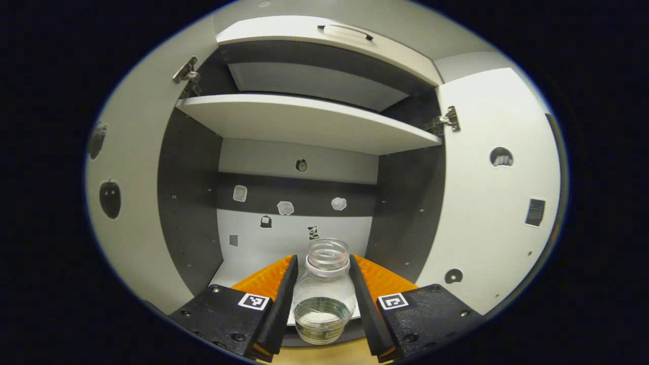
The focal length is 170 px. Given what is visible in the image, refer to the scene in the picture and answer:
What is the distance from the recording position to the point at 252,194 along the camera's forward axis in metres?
0.413

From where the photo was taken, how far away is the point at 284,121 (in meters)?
0.262

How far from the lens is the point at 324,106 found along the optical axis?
20.3 centimetres

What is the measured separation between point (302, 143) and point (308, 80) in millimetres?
199

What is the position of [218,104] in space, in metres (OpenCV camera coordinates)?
(-0.154, -0.135, 0.172)

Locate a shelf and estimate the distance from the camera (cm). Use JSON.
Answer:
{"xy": [309, 118], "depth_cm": 24.4}

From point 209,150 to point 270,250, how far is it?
35.1cm

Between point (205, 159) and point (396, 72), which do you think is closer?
point (396, 72)

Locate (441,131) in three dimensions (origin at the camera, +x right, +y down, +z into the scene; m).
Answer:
(0.237, -0.124, 0.247)

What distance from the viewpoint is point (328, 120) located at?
9.71 inches

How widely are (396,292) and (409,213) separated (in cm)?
31.0

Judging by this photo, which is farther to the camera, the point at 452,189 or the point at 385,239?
the point at 385,239

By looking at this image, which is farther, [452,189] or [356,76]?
[356,76]

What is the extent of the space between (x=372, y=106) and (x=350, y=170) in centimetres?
25.3

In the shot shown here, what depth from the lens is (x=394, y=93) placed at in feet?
1.089

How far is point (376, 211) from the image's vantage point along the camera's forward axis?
0.481 metres

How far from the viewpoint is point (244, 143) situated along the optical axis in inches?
15.58

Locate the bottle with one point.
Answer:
[325,291]

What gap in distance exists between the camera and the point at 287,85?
0.368 metres
